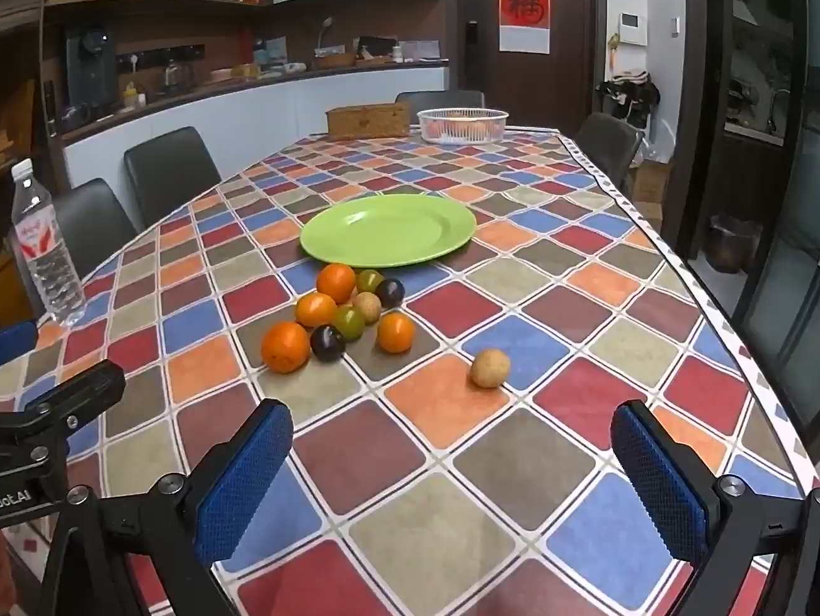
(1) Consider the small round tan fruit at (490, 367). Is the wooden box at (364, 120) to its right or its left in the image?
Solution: left
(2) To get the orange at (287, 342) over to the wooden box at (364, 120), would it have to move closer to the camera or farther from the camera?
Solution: farther
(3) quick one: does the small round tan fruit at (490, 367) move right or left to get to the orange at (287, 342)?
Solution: left
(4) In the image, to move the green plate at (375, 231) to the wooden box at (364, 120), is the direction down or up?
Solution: up
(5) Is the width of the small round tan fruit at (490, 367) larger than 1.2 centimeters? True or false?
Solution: true
